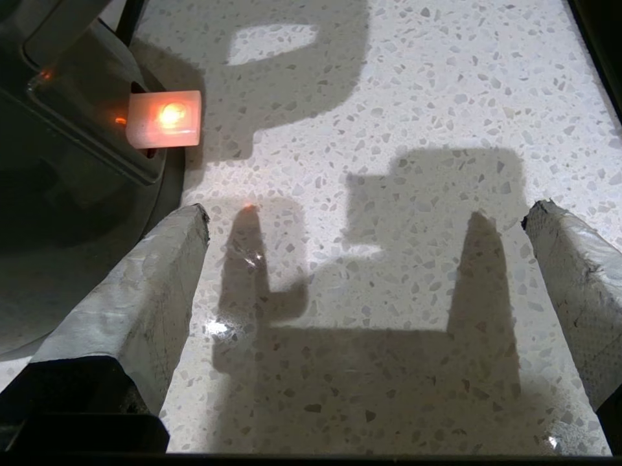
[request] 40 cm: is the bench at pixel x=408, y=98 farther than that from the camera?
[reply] No.
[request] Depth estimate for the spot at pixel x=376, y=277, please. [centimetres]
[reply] Roughly 14.7 cm.
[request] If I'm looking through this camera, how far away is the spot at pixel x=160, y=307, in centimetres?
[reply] Its depth is about 9.2 cm.
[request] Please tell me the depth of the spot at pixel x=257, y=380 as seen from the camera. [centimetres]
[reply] The spot at pixel x=257, y=380 sits about 14.3 cm away.
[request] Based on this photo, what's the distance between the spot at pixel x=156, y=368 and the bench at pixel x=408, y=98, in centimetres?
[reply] I'd say 13.2 cm.
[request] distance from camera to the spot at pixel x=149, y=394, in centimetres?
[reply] Close to 8.7 cm.
